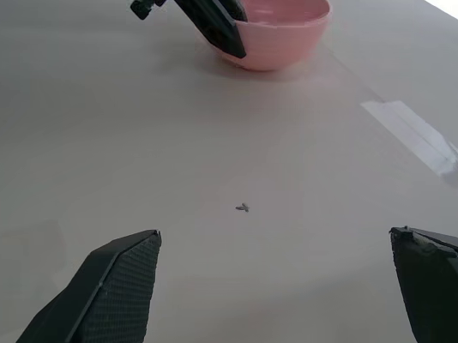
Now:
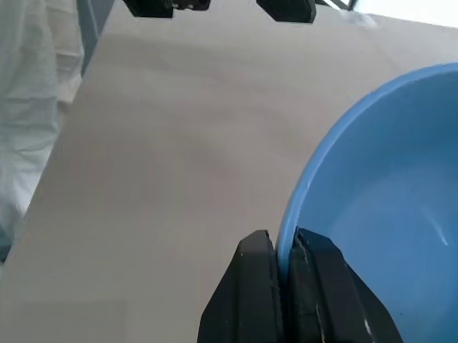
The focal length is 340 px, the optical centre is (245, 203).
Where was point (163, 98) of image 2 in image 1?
[48, 39]
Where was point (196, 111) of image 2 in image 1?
[90, 48]
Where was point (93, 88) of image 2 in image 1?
out of view
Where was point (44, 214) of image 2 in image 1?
out of view
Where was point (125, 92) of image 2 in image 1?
[0, 37]
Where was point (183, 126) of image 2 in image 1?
[81, 62]
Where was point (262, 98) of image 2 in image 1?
[154, 29]
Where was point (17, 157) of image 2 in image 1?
out of view
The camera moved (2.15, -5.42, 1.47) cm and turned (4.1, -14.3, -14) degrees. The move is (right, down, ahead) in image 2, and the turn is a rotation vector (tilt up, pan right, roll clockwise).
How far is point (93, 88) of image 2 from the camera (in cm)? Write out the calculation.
Same point in image 1: out of view, so can't triangulate
Estimated depth ≈ 33.7 cm
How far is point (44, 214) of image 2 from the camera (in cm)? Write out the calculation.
Same point in image 1: out of view, so can't triangulate
Estimated depth ≈ 23.3 cm
